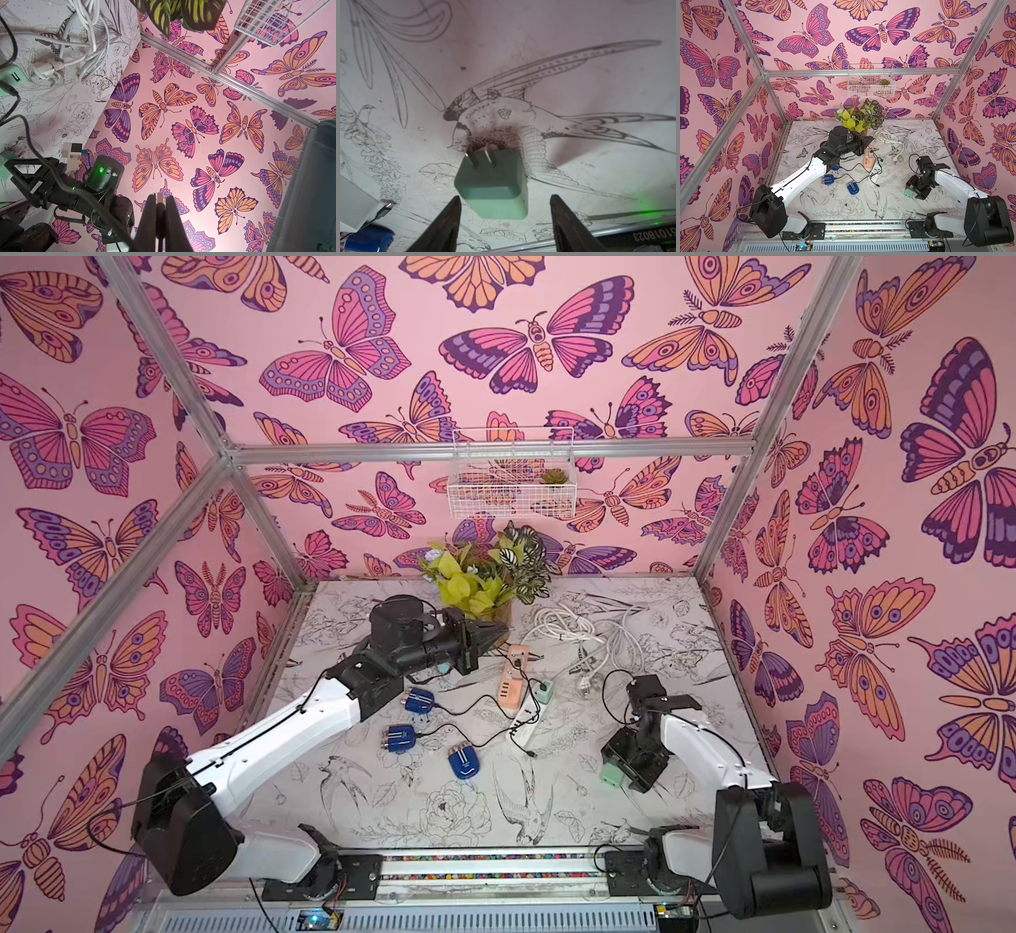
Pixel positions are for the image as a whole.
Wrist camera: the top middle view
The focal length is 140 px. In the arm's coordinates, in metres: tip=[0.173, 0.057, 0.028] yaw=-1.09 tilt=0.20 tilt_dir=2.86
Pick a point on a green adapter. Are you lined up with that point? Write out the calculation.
Green adapter: pixel (493, 187)
Going straight down, the gripper lands at: (506, 204)
Error right in the picture: about -0.008 m
Error up in the picture: about 0.020 m
Picture right, in the arm's axes = (cos(yaw), sin(yaw)) = (cos(-1.09), sin(-1.09)) = (0.462, -0.887)
Picture up, in the arm's axes = (-sin(yaw), cos(yaw)) = (0.887, 0.462)
Move = error right * picture right + error up * picture up = -0.008 * (0.462, -0.887) + 0.020 * (0.887, 0.462) = (0.014, 0.016) m
Goal = tip + move = (0.173, 0.057) + (0.014, 0.016) = (0.187, 0.073) m
Length of the move = sqrt(0.014^2 + 0.016^2) = 0.021 m
Lined up (within 0.02 m)? 0.021 >= 0.02, so no
